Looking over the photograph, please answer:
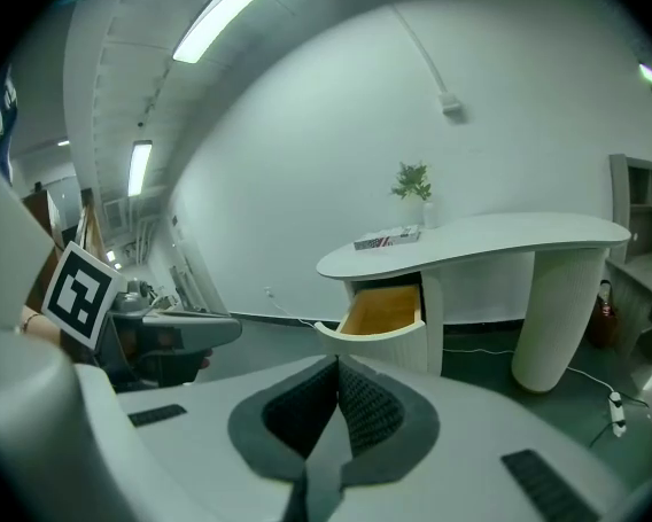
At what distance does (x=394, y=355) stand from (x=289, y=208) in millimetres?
1178

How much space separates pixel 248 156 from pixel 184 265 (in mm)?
2801

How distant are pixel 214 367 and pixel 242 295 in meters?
0.901

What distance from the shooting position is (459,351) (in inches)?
30.94

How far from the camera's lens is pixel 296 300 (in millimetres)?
1552

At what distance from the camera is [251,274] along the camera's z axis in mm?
1772

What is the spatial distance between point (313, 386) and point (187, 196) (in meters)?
2.897

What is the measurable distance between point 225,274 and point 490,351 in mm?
2680

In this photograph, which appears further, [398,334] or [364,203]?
[364,203]

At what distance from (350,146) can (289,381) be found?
109.9 centimetres

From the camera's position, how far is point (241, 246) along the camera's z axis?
5.568 ft

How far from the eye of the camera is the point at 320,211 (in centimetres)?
113.0

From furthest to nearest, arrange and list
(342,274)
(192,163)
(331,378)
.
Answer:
(192,163) → (342,274) → (331,378)

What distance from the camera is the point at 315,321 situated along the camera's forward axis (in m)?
1.517

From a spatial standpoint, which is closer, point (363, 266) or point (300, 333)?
point (363, 266)

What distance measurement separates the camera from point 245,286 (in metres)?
1.925

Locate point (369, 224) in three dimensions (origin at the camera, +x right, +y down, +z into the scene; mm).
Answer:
(254, -221, 1002)

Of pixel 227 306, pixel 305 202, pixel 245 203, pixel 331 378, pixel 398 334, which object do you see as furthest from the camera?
pixel 227 306

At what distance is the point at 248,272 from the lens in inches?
70.66

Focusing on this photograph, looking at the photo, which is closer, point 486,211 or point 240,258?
point 486,211

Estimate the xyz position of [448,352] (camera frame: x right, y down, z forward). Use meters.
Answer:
(0.733, 0.549, 0.818)

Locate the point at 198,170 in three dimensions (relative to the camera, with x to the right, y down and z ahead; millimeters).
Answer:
(-1526, -1088, 1705)

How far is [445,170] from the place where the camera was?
704 mm
